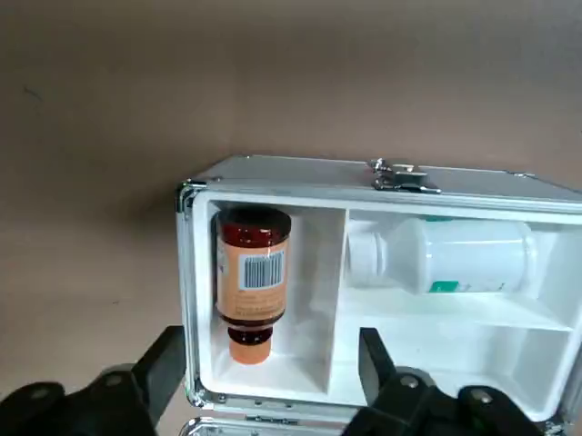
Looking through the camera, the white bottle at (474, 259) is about 0.191 m away.
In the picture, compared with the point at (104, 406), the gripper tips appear higher.
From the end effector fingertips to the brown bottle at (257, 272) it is 0.050 m.
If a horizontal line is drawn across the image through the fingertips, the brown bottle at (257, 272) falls above it.
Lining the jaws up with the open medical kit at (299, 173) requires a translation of 0.011 m right and 0.073 m up.
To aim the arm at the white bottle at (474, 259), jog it 0.106 m right and 0.026 m up.
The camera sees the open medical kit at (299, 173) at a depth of 0.228 m.
